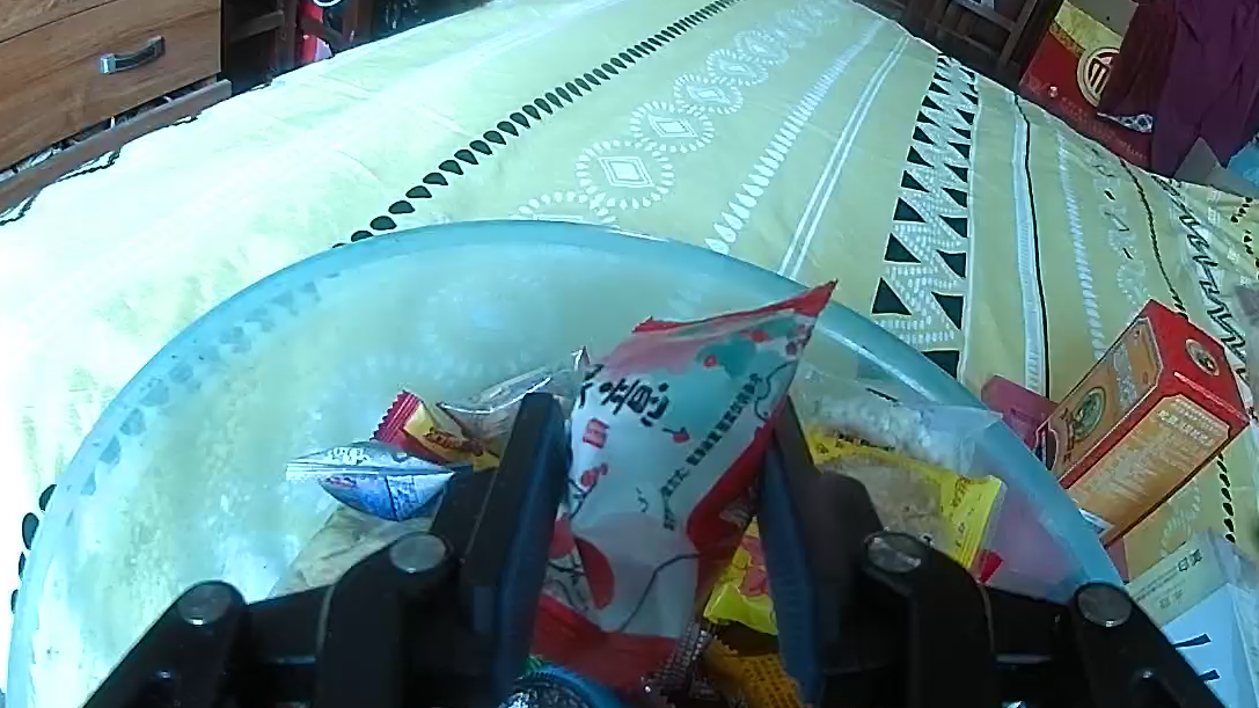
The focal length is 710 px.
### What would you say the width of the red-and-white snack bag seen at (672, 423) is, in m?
0.027 metres.

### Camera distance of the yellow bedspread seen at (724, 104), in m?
0.670 metres.

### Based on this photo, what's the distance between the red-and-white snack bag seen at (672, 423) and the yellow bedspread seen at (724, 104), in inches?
23.6 inches.

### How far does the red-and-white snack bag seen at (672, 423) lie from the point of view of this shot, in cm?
9.9 centimetres.

